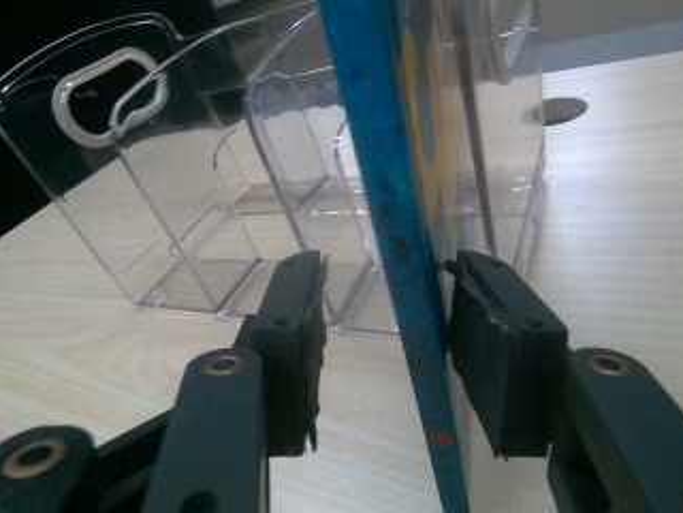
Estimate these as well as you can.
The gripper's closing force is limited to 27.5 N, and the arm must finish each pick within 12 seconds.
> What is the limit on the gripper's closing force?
The closing force is limited to 27.5 N.
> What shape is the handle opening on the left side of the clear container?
A rounded oblong loop
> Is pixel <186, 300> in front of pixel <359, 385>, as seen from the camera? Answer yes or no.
no
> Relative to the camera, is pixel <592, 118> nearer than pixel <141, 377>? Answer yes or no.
no
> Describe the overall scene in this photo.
A dark two-fingered gripper reaches over a pale wood-grain surface, with a thin blue item standing upright between its fingers. Behind it is a clear plastic container with dividers and a handle opening. The upper left background is very dark.
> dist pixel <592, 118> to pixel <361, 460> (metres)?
0.276
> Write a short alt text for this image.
A robot gripper's open fingers on either side of a thin blue item in front of a clear divided container.
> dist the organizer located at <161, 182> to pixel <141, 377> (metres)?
0.105
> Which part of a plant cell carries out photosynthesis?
Photosynthesis takes place in the chloroplasts.
